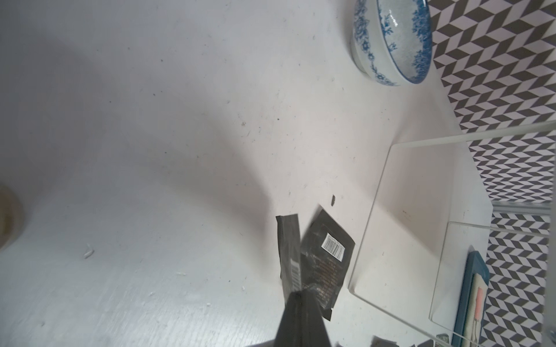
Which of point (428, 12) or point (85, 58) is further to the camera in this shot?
point (428, 12)

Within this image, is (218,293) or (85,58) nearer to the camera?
(85,58)

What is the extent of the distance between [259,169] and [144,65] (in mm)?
102

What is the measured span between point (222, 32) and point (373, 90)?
7.92 inches

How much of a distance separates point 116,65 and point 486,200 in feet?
3.147

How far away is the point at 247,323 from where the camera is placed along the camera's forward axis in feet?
0.558

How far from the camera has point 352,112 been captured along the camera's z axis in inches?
9.55

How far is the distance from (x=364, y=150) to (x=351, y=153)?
0.028 metres

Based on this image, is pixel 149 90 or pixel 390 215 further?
pixel 390 215

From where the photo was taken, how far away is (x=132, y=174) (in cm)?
12.2

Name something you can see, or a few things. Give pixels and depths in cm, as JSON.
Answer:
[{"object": "bowl", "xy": [365, 51], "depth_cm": 20.1}]

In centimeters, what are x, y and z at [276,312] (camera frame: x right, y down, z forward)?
(-1.5, 11.6, 18.7)

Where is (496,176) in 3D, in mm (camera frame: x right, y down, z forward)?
(615, -25, 579)

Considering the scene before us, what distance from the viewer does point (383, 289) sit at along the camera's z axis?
298 mm

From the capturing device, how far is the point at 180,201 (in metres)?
0.138

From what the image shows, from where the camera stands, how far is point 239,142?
0.162 meters

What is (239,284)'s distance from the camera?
0.540 feet

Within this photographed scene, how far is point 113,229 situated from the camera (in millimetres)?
117
